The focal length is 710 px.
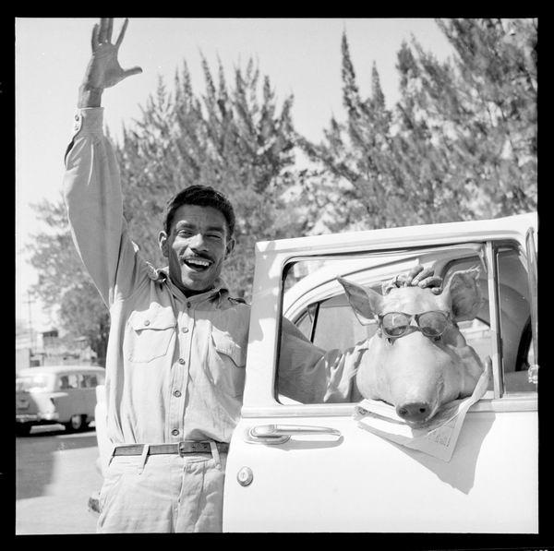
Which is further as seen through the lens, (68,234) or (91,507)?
(68,234)

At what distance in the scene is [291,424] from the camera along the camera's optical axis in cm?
222

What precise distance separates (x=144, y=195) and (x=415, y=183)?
14.9ft

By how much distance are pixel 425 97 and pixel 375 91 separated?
144cm

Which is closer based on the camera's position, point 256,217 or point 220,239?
point 220,239

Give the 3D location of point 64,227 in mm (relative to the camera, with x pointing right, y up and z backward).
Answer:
(-3667, 827, -12180)

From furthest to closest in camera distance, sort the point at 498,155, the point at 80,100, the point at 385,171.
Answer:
the point at 385,171, the point at 498,155, the point at 80,100

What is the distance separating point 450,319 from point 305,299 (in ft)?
3.48

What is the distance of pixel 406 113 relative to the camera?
37.6 feet

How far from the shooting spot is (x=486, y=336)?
2900mm

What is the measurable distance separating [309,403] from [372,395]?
0.81ft

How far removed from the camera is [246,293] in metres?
9.09

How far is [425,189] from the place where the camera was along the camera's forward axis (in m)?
10.8

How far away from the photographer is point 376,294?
2225mm

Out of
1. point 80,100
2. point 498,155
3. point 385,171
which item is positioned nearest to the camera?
point 80,100

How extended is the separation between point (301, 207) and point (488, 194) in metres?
3.80

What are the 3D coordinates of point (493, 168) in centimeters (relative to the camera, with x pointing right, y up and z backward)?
(294, 145, -959)

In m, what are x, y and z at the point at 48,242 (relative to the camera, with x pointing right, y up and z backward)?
(-4.02, 0.59, -12.45)

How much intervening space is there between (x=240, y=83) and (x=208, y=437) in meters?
12.0

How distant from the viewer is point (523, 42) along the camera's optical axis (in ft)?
29.6

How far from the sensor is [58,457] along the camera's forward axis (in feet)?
34.8

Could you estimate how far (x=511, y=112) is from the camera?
31.4ft

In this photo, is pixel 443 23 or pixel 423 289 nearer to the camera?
pixel 423 289
